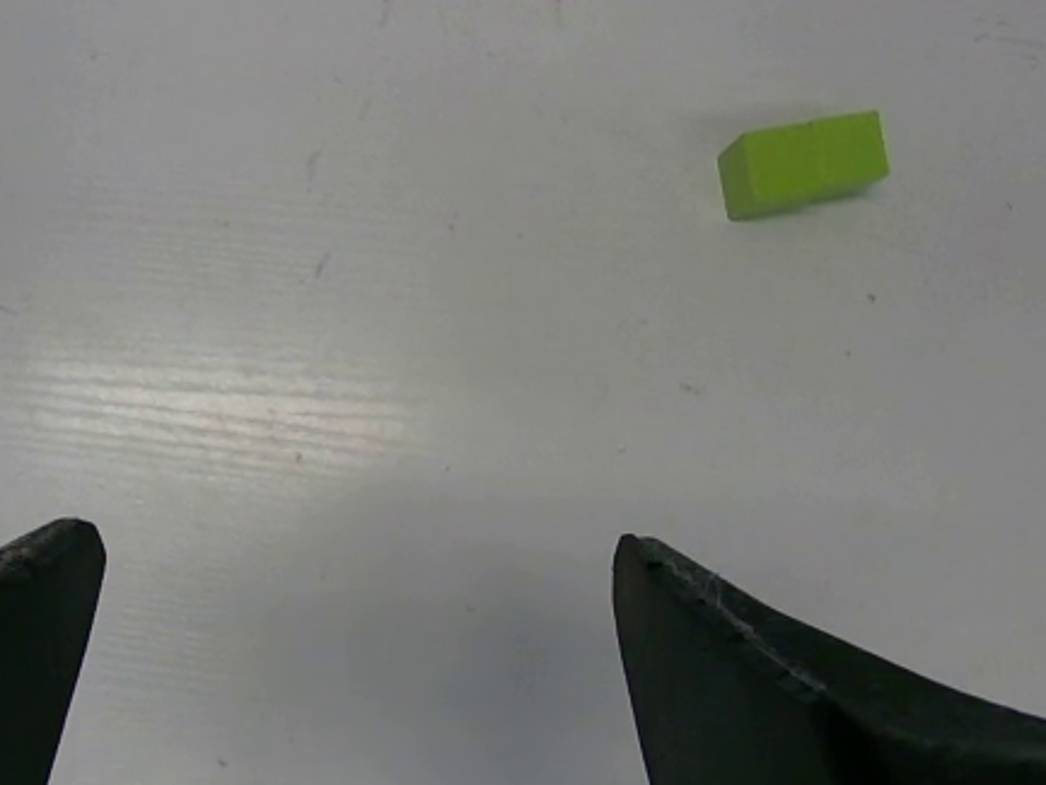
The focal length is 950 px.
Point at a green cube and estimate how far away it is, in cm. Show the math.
Pixel: (788, 167)
Edge pixels: (723, 180), (884, 148)
Size in pixels = √((884 - 723)² + (180 - 148)²) = 164 px
Physical size ≈ 5.5 cm
Distance = focal length · physical size / size in pixels = 950 · 5.5 / 164 = 31.9 cm
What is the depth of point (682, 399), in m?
0.350
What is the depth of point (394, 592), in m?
0.344
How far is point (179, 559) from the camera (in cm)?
34.3
